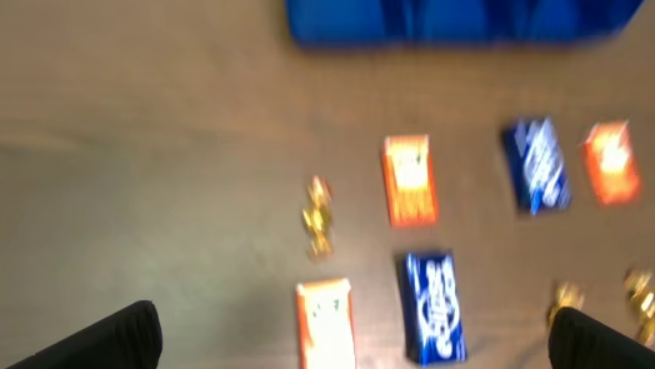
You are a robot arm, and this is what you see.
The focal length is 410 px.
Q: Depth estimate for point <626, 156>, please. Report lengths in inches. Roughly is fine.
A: I'd say 15 inches.
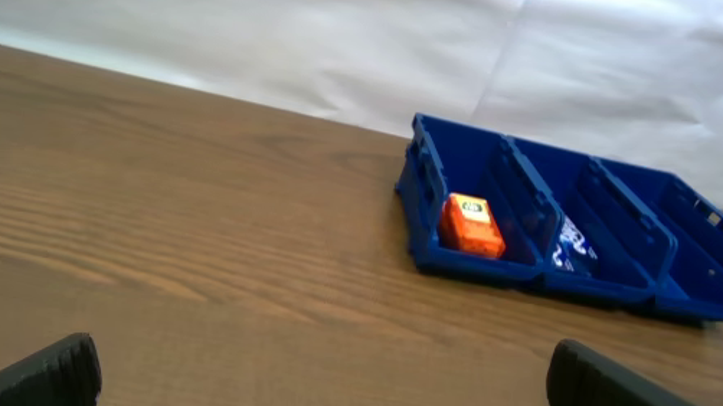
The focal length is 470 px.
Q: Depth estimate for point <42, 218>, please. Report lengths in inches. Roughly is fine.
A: I'd say 13 inches.
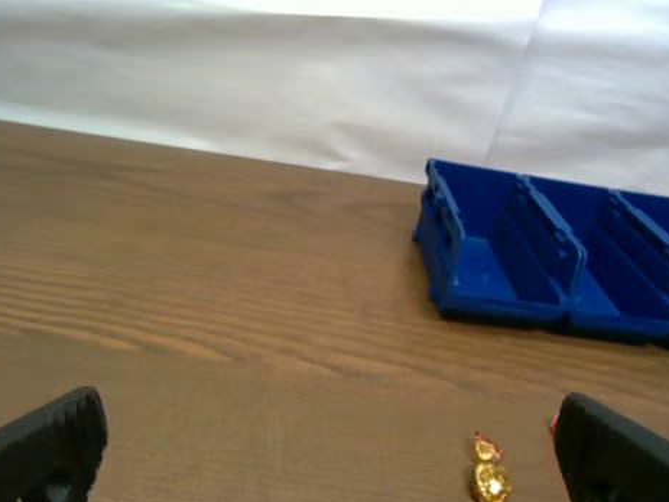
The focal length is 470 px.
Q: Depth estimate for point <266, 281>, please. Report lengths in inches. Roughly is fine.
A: I'd say 16 inches.
